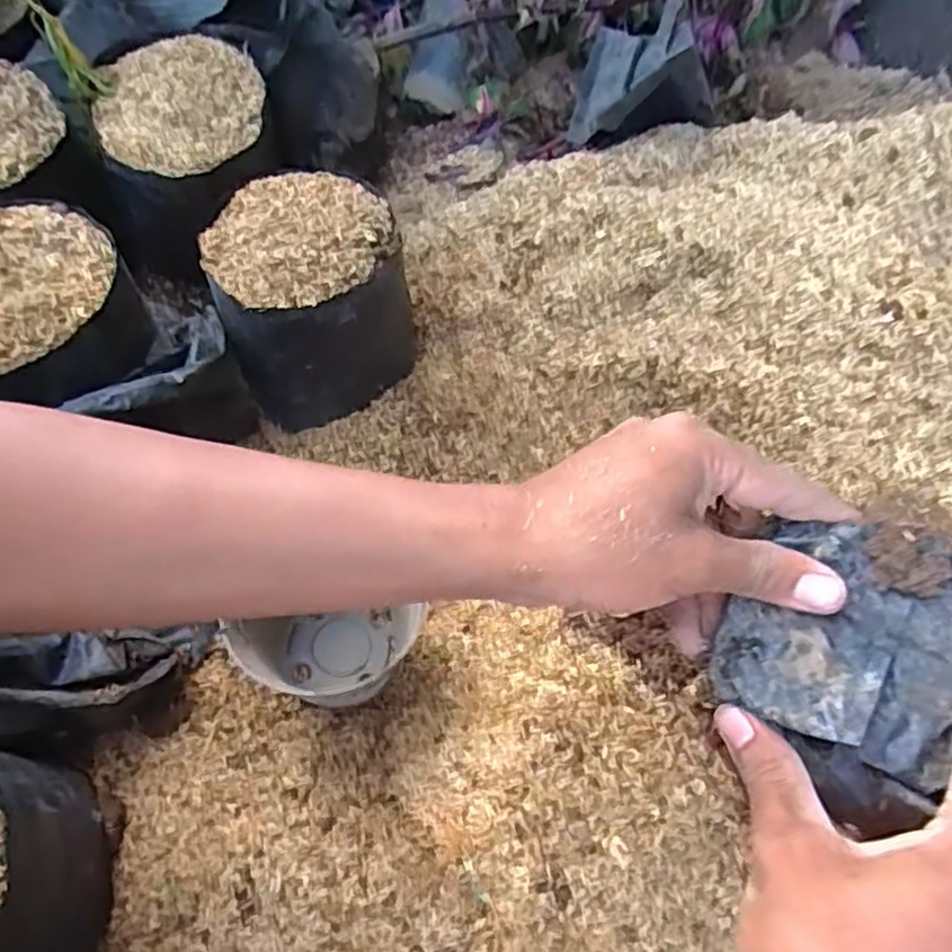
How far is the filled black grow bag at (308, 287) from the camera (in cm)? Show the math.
Edge pixels: (275, 175), (357, 412)
Actual size ≈ 20.7 cm
Size in pixels = sqrt((357 - 275)^2 + (412 - 175)^2) = 251 px
Focal length ≈ 750 px
Distance from the camera = focal length * actual size / size in pixels = 750 * 20.7 / 251 = 61.9 cm
